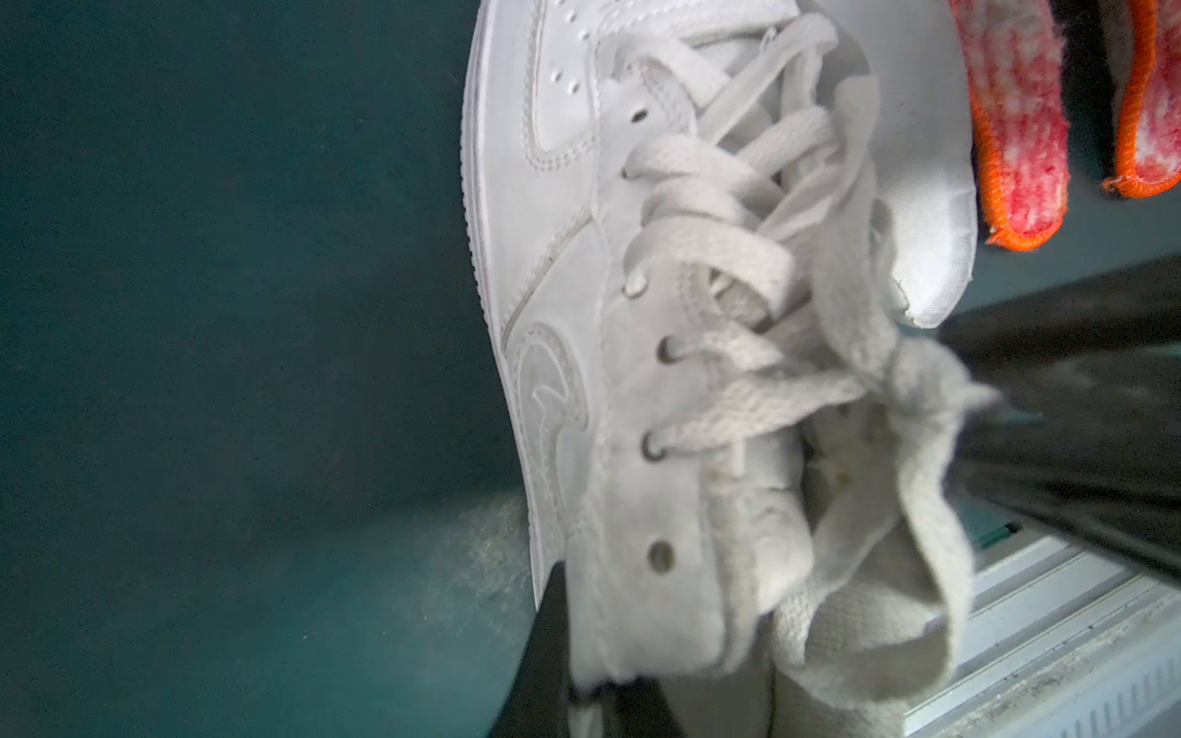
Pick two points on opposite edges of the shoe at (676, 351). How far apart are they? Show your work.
Actual span: about 8.7 cm
Opposite edges: (504, 384), (887, 313)
Apparent span = sqrt((887 - 504)^2 + (384 - 313)^2) = 390 px
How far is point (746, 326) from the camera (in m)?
0.080
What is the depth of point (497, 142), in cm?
11.3
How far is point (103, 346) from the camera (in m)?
0.123
